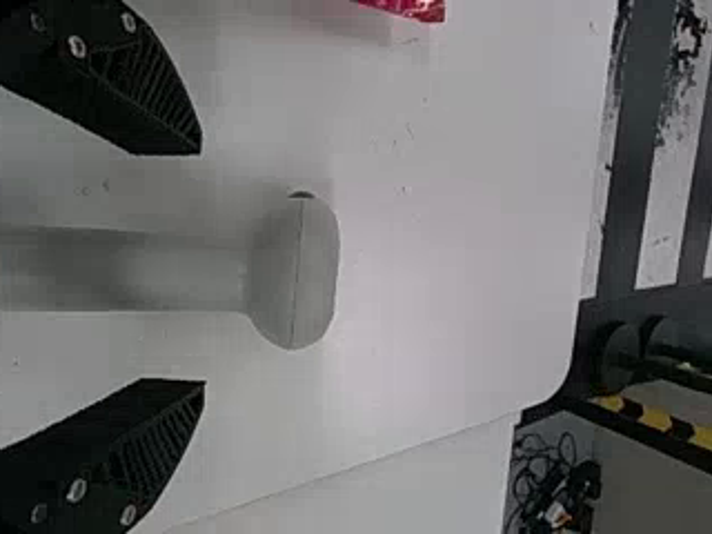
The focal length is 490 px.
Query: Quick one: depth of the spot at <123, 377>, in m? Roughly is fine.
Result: ~0.23 m
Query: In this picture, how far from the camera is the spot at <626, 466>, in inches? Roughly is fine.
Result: ~77 in
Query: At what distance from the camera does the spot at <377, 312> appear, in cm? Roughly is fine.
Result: ~30 cm
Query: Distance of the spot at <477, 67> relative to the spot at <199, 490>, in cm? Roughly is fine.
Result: ~30 cm
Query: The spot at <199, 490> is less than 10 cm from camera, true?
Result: No
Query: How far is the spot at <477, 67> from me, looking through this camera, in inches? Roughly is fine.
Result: ~12 in
